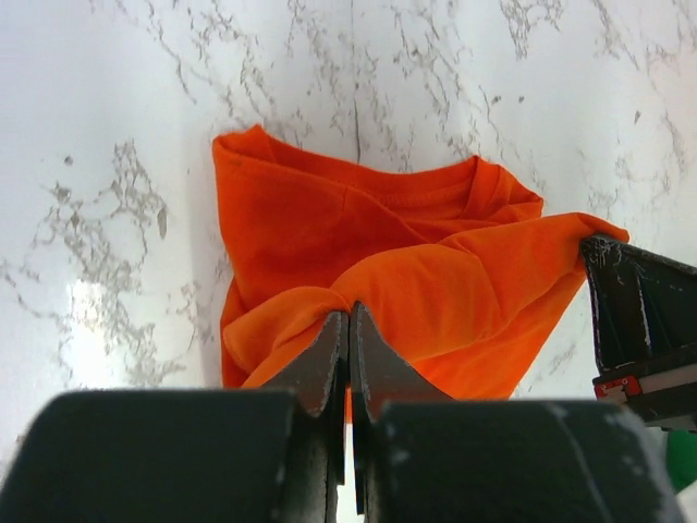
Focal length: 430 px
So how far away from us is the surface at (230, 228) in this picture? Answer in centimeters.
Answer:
27.6 cm.
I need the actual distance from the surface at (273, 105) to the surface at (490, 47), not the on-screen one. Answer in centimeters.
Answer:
18.9 cm.
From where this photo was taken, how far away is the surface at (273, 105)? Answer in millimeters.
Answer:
289 mm.
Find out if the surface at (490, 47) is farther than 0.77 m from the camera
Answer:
No.
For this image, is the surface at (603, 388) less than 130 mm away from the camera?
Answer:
No.
